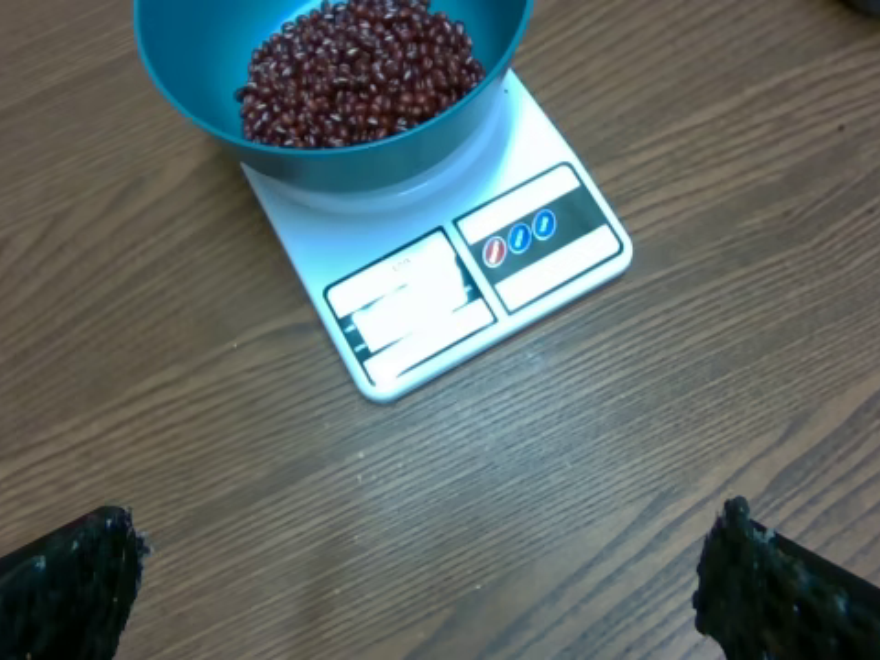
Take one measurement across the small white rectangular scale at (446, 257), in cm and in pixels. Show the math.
Physical size ≈ 15.1 cm
Edge pixels: (306, 290), (570, 150)
Size in pixels = √((570 - 306)² + (290 - 150)²) = 299 px
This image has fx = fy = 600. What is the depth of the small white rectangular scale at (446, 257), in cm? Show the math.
Distance from the camera = focal length × physical size / size in pixels = 600 × 15.1 / 299 = 30.3 cm
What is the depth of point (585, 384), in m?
0.29
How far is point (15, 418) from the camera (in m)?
0.30
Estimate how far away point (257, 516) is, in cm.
28.1
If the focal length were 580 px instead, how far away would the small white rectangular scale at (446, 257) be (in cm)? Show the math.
Distance from the camera = focal length × physical size / size in pixels = 580 × 15.1 / 299 = 29.3 cm
